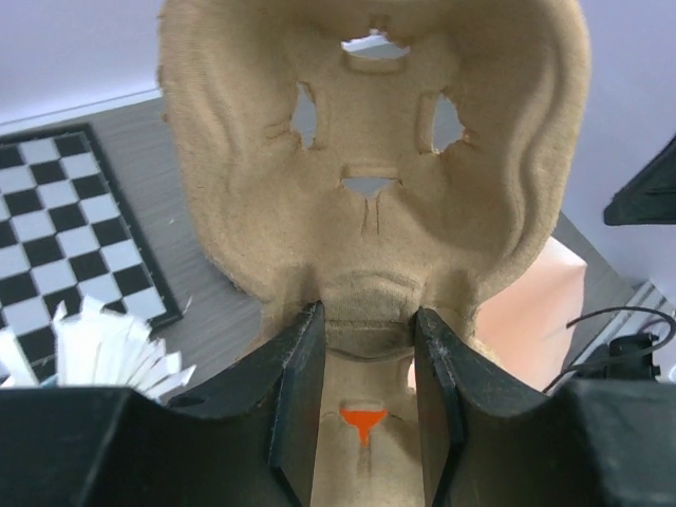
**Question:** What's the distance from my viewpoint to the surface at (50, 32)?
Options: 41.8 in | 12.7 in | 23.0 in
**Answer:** 23.0 in

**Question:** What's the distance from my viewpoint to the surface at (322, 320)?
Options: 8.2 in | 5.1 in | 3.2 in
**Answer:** 5.1 in

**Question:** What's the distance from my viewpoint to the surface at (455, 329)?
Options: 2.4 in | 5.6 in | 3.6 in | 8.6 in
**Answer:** 5.6 in

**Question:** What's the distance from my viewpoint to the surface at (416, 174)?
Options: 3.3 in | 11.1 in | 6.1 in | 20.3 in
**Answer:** 6.1 in

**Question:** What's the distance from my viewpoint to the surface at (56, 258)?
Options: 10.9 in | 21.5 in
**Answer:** 21.5 in

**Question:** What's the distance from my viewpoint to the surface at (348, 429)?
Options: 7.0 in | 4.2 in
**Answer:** 7.0 in

